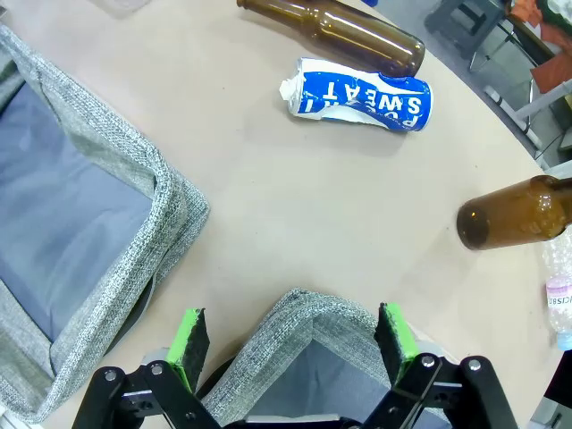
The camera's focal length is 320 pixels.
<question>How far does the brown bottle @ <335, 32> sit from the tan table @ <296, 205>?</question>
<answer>Best guess: 16.8 centimeters.</answer>
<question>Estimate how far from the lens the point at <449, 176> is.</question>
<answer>Roughly 30.6 centimeters.</answer>
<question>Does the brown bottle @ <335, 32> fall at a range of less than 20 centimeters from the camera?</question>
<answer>nope</answer>
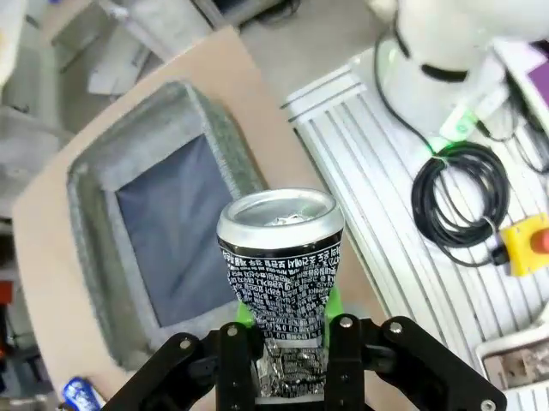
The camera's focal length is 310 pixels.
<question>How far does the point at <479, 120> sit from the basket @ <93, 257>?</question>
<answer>Best guess: 55.6 centimeters.</answer>
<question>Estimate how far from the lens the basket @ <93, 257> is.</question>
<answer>Roughly 33.9 centimeters.</answer>
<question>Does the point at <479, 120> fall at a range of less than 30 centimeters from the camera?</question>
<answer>nope</answer>
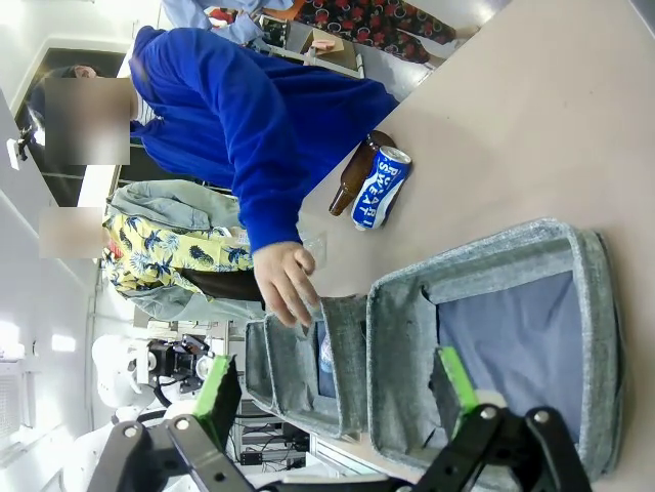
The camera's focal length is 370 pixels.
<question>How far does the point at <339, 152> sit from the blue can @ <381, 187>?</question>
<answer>Best guess: 34.7 centimeters.</answer>
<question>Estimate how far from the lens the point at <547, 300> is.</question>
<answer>Roughly 30.8 centimeters.</answer>
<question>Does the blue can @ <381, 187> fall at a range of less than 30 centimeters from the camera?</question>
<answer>nope</answer>
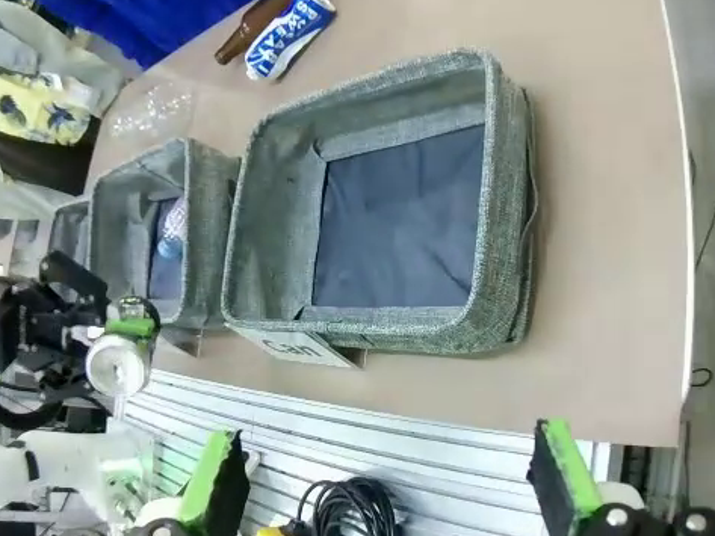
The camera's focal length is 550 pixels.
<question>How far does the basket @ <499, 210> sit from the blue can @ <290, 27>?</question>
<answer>Best guess: 42.9 centimeters.</answer>
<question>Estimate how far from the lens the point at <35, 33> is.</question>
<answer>Roughly 107.4 centimeters.</answer>
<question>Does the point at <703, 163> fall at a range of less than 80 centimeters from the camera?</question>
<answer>nope</answer>
